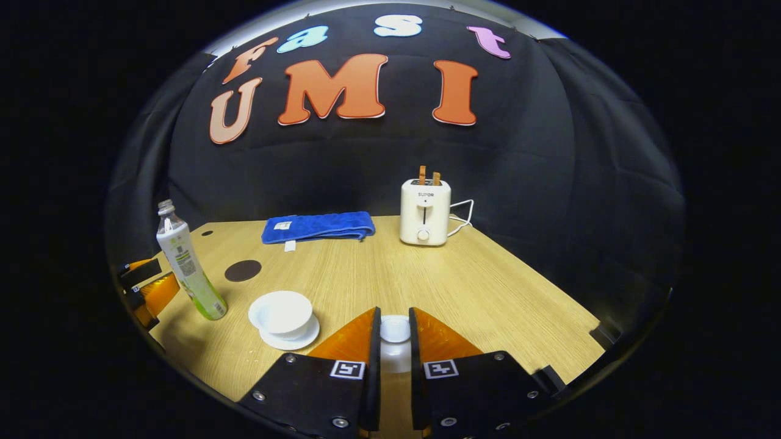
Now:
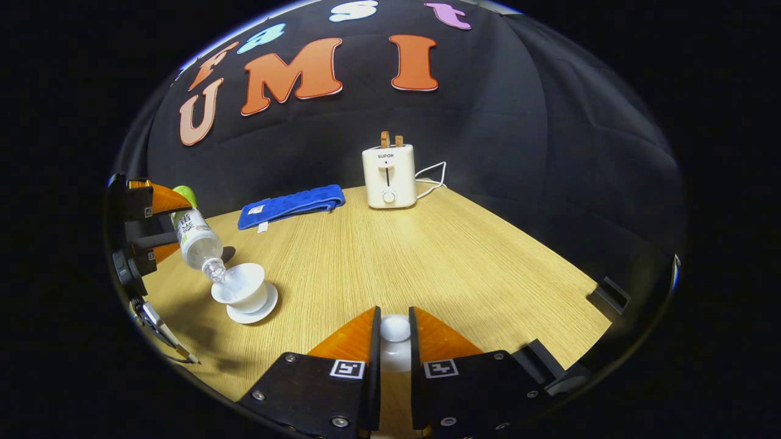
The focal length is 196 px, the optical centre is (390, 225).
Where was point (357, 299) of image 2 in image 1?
hidden
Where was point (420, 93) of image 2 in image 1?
[459, 127]
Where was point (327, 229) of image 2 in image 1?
[360, 259]
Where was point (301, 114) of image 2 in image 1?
[340, 133]
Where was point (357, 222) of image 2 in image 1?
[390, 256]
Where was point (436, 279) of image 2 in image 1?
[470, 320]
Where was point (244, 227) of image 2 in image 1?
[269, 241]
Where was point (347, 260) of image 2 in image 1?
[385, 295]
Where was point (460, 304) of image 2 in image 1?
[490, 342]
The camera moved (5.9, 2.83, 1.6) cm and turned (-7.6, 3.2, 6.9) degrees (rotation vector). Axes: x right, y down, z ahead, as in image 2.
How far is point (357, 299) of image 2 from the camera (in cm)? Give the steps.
Same point in image 1: hidden, so can't triangulate
Depth by eye ≈ 23.2 cm
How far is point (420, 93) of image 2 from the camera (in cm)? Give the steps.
Same point in image 1: (459, 127)
Lens distortion: too large to triangulate
Depth by eye ≈ 57.6 cm
